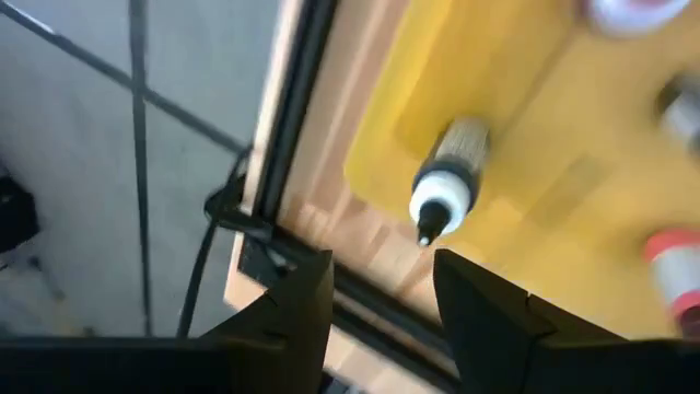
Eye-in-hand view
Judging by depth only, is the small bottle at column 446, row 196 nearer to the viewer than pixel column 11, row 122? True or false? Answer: True
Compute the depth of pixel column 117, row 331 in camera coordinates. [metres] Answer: 2.965
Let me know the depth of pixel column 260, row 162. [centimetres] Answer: 31.4
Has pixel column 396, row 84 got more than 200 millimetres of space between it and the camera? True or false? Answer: True
